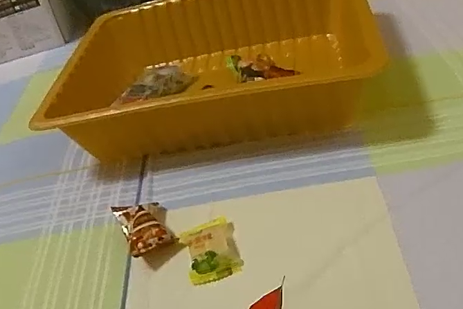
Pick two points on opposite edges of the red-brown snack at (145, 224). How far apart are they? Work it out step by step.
True size ≈ 2.9 cm
Opposite edges: (124, 234), (164, 217)
Apparent size = √((164 - 124)² + (234 - 217)²) = 43 px
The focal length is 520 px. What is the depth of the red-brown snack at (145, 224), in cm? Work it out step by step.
Distance = focal length × true size / apparent size = 520 × 2.9 / 43 = 35.1 cm
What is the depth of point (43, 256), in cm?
36.2
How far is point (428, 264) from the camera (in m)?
0.282
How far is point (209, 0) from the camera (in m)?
0.491
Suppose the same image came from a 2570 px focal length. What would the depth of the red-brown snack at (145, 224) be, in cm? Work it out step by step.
Distance = focal length × true size / apparent size = 2570 × 2.9 / 43 = 173.3 cm
